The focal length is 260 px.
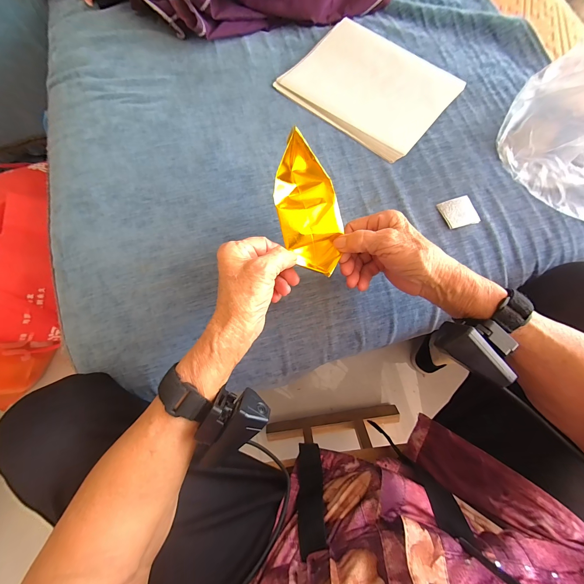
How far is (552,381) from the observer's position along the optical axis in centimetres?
23.6

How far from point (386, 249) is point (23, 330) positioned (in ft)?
2.40

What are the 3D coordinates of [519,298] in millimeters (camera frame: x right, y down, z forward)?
(207, 6, 233)

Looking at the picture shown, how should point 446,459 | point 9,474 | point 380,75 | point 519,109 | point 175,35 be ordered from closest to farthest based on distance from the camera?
point 9,474 < point 446,459 < point 519,109 < point 380,75 < point 175,35

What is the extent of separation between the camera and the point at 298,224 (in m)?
0.28

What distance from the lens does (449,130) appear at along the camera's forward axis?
0.40 metres

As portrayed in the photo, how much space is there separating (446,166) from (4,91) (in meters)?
1.02

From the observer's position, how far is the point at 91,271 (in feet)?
1.15

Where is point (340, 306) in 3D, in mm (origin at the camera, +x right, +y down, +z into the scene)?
(62, 18, 329)

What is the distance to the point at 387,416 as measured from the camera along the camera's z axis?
0.64 m

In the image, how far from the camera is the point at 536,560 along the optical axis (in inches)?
7.19

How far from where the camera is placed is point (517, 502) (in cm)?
27.1

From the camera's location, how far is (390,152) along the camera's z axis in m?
0.39

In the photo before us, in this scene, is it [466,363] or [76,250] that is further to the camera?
[76,250]

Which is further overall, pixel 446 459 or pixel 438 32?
pixel 438 32

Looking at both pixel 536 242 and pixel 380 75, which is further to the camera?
pixel 380 75

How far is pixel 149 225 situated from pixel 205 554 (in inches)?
15.40

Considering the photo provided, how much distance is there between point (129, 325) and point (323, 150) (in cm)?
37.6

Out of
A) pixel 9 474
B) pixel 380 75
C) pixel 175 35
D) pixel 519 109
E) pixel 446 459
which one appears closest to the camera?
pixel 9 474

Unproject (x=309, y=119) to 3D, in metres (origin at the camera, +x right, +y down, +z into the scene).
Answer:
(0.028, -0.284, 0.419)

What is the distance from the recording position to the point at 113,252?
354mm

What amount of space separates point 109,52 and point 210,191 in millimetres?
354

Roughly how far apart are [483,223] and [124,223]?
0.50 meters
